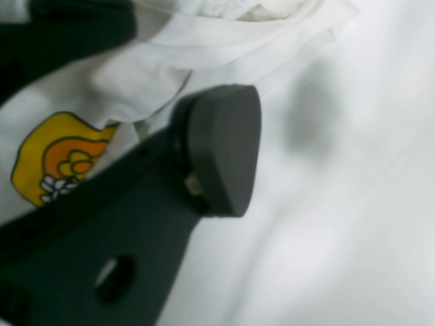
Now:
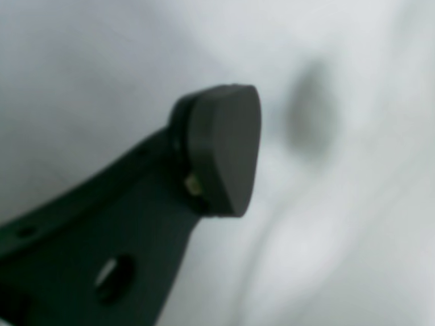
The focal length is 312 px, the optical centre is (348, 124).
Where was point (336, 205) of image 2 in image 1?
[323, 202]
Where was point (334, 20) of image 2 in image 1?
[319, 8]
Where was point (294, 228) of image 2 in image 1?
[279, 226]
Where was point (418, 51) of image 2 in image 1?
[407, 39]
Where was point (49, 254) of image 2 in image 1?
on the gripper
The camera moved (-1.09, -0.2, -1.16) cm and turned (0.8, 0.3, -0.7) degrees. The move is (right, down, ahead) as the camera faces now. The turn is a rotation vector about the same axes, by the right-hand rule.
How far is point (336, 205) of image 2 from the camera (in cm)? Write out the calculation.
Match in image 1: (323, 202)
Lens distortion: small
Without the rotation = (323, 202) rotated by (-0.8, -0.3, 0.7) degrees = (320, 206)
Shift in x = 320 - 336 = -16 px
Pixels from centre = 320 - 348 = -28 px
Depth = (focal length * move right - pixels from centre * move ahead) / shift = (312 * (-1.09) - (-28) * (-1.16)) / (-16) = (-340.08 - 32.48) / (-16) = -372.56 / (-16) = 23.3 cm
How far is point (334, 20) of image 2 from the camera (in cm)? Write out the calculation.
Match in image 1: (319, 8)
Lens distortion: small
Without the rotation = (319, 8) rotated by (-0.8, -0.3, 0.7) degrees = (319, 13)
Shift in x = 319 - 334 = -15 px
Pixels from centre = 319 - 348 = -29 px
Depth = (focal length * move right - pixels from centre * move ahead) / shift = (312 * (-1.09) - (-29) * (-1.16)) / (-15) = (-340.08 - 33.64) / (-15) = -373.72 / (-15) = 24.9 cm
